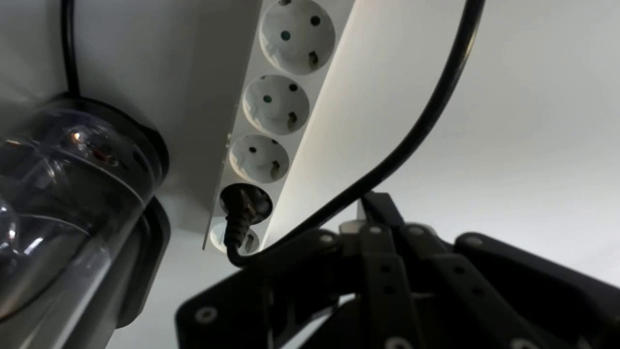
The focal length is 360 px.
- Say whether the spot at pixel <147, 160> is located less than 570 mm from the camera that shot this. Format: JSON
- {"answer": true}
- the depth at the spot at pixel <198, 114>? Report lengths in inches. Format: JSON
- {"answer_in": 10.2}
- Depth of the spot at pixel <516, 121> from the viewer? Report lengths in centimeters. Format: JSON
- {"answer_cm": 25.4}
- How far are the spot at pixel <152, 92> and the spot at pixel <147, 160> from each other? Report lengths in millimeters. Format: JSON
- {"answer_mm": 49}
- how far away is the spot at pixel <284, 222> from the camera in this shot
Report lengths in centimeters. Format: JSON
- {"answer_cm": 32.9}
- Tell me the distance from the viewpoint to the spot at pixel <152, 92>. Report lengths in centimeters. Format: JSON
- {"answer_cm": 25.1}
